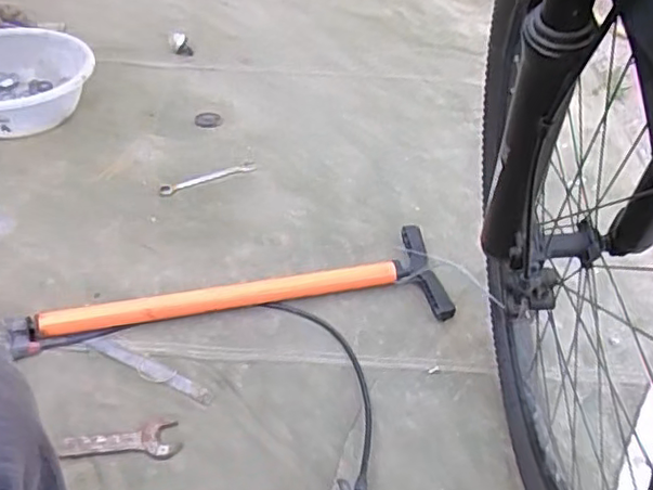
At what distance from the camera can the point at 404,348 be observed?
0.962 meters

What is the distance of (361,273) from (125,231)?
419 millimetres

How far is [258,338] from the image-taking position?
0.979m

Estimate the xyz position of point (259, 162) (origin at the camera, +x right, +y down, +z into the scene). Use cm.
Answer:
(-13.1, -16.2, 129.3)

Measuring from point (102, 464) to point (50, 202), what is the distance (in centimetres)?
56.6

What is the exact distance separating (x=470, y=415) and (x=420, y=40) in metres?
1.054

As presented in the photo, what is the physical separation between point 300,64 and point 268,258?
2.098 ft

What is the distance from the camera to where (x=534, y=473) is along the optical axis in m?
0.754

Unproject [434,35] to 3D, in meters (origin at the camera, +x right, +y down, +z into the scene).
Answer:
(0.272, -0.525, 1.657)

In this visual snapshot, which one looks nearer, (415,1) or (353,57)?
(353,57)

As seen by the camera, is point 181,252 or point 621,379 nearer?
point 621,379

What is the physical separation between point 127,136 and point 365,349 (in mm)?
711

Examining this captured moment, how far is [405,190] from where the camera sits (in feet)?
4.023

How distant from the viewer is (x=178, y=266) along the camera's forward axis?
1.079 m

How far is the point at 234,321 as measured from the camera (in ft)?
3.286

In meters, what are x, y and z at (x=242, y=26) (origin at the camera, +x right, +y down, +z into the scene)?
(-0.217, -0.560, 1.695)

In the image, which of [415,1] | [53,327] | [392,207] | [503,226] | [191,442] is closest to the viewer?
[503,226]

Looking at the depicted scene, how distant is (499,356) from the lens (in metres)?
0.889

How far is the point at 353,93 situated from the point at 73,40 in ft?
2.032

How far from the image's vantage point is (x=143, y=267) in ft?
3.533

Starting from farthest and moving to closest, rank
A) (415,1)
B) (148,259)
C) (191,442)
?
(415,1) > (148,259) > (191,442)

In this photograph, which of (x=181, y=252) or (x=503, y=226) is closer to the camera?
(x=503, y=226)

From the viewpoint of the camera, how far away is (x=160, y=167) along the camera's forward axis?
1280mm
